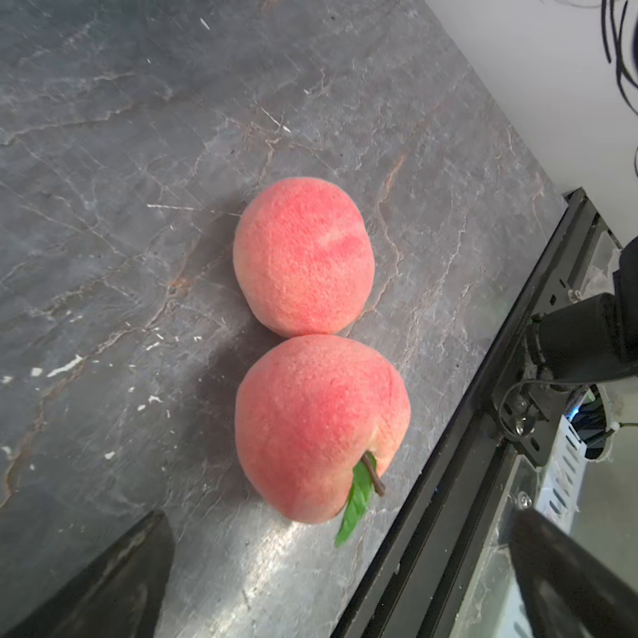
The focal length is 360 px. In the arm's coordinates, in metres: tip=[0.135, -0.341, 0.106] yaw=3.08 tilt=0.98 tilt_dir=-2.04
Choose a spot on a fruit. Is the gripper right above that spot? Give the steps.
Fruit: pixel (302, 244)
Where the gripper would land: (235, 506)
Gap right in the picture ~ 0.000 m
Gap up in the picture ~ 0.102 m
Picture right, in the arm's axes = (cos(yaw), sin(yaw)) = (cos(3.08), sin(3.08)) = (-0.998, 0.062)
Picture up, in the arm's axes = (-sin(yaw), cos(yaw)) = (-0.062, -0.998)
Move = gap right * picture right + gap up * picture up = 0.000 * (-0.998, 0.062) + 0.102 * (-0.062, -0.998) = (-0.006, -0.102) m
New position = tip + move = (0.135, -0.341) + (-0.006, -0.102) = (0.129, -0.443) m
Distance to move = sqrt((-0.006)**2 + (-0.102)**2) = 0.102 m
Lined up (within 0.02 m)? 0.102 >= 0.02, so no
